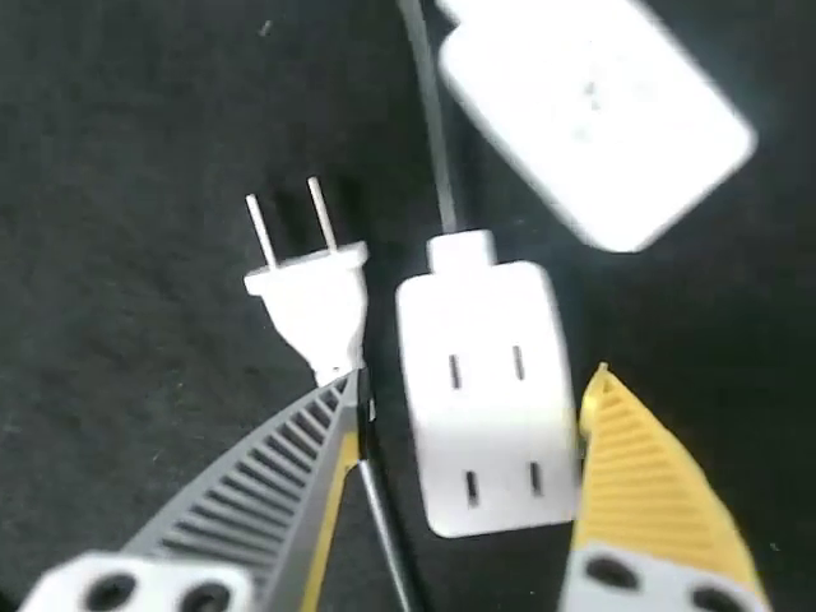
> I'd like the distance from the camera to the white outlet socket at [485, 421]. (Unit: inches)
4.2in
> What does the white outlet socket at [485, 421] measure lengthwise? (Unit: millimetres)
57mm
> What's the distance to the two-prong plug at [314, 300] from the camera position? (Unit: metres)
0.119m
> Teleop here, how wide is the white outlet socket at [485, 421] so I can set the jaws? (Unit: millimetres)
31mm
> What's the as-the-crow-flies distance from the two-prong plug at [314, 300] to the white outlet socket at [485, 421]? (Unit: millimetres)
42mm
